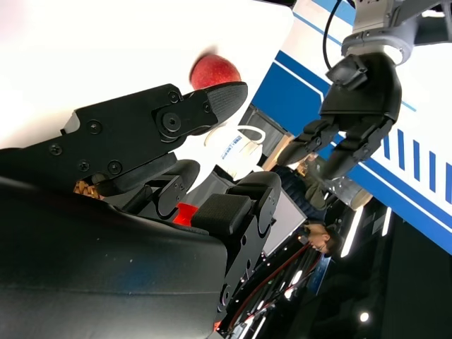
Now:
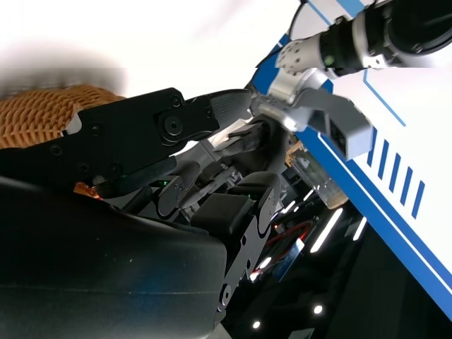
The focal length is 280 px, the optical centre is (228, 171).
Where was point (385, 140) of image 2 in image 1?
[398, 130]
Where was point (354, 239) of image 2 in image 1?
[383, 234]
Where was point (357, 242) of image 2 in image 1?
[387, 237]
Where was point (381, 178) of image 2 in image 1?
[403, 168]
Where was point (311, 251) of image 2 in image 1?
[342, 255]
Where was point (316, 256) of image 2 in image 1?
[347, 260]
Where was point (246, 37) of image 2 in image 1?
[241, 56]
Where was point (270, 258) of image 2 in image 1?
[301, 271]
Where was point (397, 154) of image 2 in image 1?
[414, 141]
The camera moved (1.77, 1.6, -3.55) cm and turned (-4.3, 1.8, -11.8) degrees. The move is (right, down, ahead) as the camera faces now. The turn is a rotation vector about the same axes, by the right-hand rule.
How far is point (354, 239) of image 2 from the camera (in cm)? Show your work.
In image 1: (383, 234)
Lens distortion: small
Corrected for the turn = (383, 234) rotated by (4.3, -1.8, 11.8) degrees = (356, 240)
Parallax in x = 356 − 354 = 2 px, too small to triangulate
Depth ≈ 422.7 cm
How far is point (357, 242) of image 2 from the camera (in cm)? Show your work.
In image 1: (387, 237)
Lens distortion: small
Corrected for the turn = (387, 237) rotated by (4.3, -1.8, 11.8) degrees = (359, 243)
Parallax in x = 359 − 357 = 2 px, too small to triangulate
Depth ≈ 413.3 cm
